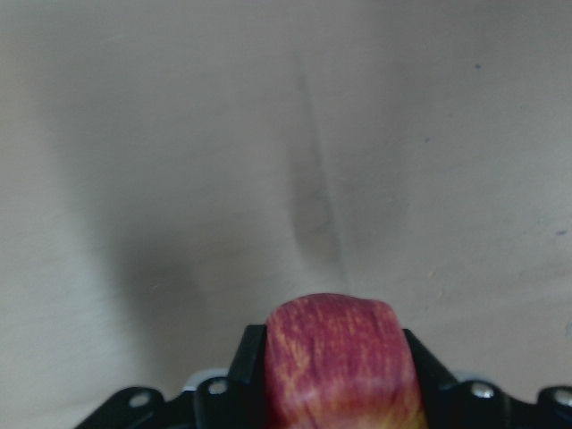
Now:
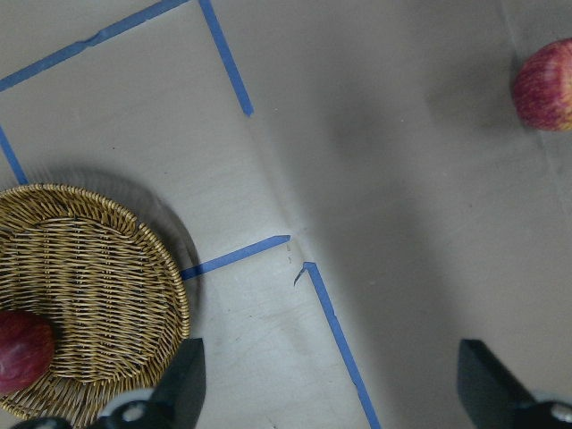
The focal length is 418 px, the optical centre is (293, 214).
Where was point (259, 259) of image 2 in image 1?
out of view
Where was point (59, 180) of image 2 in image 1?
out of view
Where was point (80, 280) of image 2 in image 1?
out of view
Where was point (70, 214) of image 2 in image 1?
out of view
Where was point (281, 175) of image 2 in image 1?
out of view
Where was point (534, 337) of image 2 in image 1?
out of view
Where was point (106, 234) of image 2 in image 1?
out of view
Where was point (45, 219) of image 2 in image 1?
out of view
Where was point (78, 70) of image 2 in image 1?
out of view
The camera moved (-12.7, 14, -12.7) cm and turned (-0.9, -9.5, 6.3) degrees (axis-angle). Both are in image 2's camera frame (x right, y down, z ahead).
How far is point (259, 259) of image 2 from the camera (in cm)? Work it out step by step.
In image 1: out of view, so can't triangulate
Depth ≈ 41.0 cm
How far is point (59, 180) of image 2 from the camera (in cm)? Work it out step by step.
In image 1: out of view, so can't triangulate
Depth ≈ 40.9 cm
